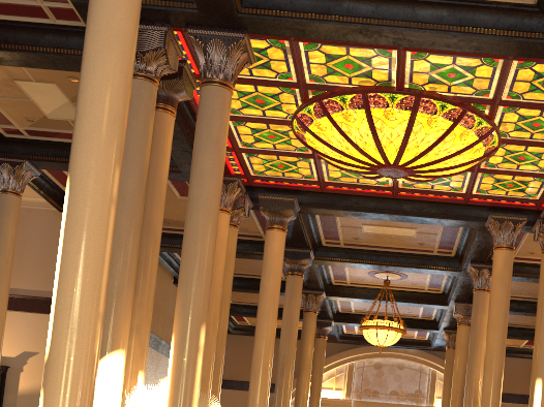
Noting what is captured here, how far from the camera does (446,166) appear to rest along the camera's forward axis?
13021 millimetres

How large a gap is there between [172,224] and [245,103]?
7.06 m

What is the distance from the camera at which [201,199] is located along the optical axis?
1013 centimetres

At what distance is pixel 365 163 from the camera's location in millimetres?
13027

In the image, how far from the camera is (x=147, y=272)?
428 inches

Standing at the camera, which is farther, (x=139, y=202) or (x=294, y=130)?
(x=294, y=130)

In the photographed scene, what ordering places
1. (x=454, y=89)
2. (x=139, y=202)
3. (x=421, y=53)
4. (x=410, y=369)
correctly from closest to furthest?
(x=139, y=202)
(x=421, y=53)
(x=454, y=89)
(x=410, y=369)

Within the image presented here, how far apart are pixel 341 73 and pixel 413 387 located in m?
20.7

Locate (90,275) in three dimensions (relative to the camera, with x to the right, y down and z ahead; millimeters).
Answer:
(-1236, 504, 6445)

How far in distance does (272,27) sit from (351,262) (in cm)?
1011

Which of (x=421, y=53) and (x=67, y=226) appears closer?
(x=67, y=226)

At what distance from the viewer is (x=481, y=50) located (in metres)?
10.1

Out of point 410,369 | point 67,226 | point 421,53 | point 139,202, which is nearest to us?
point 67,226

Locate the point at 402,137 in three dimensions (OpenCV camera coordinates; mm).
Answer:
(1708, -863, 12321)

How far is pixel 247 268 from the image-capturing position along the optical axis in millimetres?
22812

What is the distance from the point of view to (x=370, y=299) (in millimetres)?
23367

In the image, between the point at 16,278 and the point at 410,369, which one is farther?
the point at 410,369

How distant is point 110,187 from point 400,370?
1000 inches

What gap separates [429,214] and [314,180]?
6.92ft

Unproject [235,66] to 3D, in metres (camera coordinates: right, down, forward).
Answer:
(-0.40, -1.44, 10.61)

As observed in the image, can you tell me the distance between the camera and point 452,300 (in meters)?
22.3

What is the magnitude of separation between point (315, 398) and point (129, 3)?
2058cm

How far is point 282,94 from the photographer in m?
12.6
